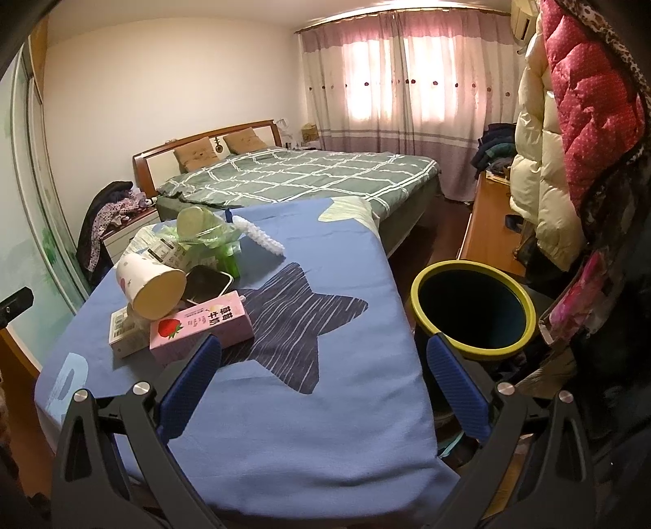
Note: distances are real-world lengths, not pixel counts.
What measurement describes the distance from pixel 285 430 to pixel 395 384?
11.4cm

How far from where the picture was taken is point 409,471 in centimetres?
14.5

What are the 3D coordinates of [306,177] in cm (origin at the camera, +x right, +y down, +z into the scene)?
(-11.1, -62.0, 167.7)

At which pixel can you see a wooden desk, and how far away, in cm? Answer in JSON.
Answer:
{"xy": [488, 220], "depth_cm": 92.3}

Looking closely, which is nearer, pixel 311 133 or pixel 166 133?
pixel 166 133

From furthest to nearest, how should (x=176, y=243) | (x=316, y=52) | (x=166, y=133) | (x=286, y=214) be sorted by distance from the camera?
(x=316, y=52), (x=166, y=133), (x=286, y=214), (x=176, y=243)

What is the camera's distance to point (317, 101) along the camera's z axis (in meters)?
3.184

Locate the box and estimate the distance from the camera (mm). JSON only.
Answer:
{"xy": [122, 334], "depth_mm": 248}

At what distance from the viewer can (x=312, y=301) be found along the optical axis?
1.091 feet

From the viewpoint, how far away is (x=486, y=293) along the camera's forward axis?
441 mm

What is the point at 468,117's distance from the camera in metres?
2.142

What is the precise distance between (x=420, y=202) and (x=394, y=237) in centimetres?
52.7

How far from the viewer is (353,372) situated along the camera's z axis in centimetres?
23.8

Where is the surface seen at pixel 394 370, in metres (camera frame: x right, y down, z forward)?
(0.074, 0.107, 0.234)

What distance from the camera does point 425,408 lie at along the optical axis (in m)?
0.193

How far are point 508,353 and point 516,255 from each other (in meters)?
0.575

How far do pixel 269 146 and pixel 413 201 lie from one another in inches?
89.85

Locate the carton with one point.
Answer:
[202,330]

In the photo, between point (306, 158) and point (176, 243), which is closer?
point (176, 243)

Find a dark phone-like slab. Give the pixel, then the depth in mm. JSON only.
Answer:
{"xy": [208, 283], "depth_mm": 338}

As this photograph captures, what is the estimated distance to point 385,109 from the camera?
2725mm

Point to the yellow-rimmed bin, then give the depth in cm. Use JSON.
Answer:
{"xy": [474, 305], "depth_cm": 46.8}

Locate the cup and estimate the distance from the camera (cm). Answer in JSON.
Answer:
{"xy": [153, 285], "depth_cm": 24.1}
